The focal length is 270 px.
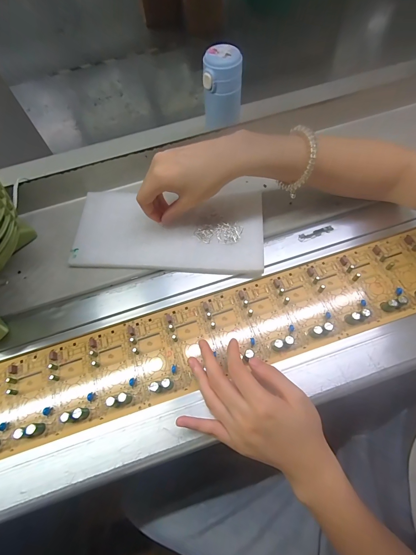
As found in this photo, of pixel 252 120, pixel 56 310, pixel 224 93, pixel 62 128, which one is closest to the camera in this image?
pixel 56 310

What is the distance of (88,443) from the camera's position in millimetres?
260

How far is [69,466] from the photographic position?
25.1 cm

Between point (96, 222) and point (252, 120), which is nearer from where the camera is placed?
point (96, 222)

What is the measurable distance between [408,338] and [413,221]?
0.160 metres

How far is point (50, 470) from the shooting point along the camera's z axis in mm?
250

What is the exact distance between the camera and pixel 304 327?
0.306m

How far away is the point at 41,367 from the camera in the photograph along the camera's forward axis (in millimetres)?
305

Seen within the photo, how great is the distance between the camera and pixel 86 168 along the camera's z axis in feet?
1.180

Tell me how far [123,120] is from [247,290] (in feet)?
6.294

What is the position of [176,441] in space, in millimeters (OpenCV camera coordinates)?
(-29, 152, 253)

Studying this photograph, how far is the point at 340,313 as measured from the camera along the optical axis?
30.9 cm

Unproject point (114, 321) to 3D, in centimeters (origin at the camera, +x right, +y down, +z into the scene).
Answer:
(-10.9, 5.0, 31.7)

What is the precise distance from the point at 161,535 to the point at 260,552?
14.3 cm

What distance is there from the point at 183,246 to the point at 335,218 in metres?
0.205

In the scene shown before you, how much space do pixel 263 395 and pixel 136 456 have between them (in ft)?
0.427

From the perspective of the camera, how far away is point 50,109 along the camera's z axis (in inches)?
75.07

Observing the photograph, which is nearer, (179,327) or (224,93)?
(179,327)

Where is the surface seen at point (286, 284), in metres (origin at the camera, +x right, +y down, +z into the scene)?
(0.095, 0.009, 0.331)

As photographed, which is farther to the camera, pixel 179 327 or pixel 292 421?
pixel 179 327

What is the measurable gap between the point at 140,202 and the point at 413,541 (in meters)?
0.487

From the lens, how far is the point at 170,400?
27.4 cm

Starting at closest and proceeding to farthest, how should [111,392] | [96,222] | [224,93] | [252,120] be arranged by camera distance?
[111,392]
[96,222]
[224,93]
[252,120]
